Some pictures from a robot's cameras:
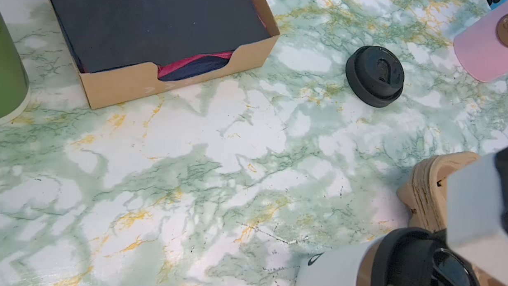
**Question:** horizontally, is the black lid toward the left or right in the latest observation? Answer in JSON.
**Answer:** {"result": "right"}

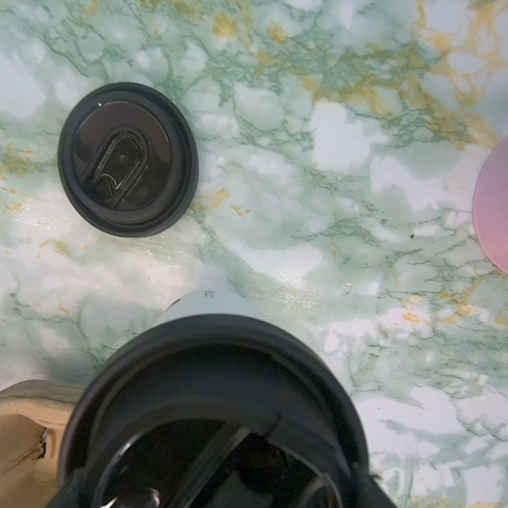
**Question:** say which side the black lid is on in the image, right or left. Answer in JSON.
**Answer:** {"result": "left"}

